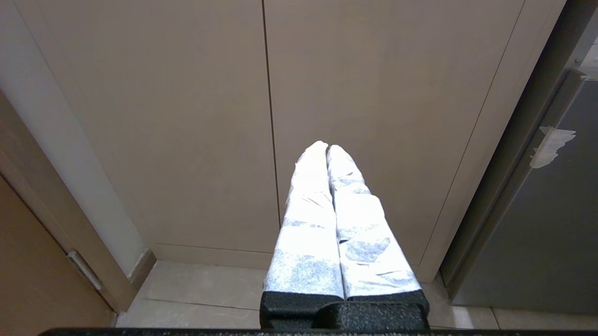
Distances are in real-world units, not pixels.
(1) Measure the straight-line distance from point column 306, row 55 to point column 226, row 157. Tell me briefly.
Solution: Close to 13.3 in.
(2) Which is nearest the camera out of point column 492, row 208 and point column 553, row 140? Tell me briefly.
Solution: Point column 553, row 140 is nearer.
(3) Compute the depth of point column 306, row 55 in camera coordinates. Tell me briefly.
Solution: 24.1 in or so.
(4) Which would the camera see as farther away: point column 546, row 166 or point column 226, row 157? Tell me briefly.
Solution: Point column 226, row 157 is the more distant one.
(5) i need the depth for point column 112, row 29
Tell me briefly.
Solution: That's 24.3 in.
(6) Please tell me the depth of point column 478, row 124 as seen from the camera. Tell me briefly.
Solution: 27.0 in from the camera.
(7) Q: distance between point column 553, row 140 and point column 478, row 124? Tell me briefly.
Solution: About 5.5 in apart.
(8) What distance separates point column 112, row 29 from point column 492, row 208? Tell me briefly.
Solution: Just about 37.7 in.
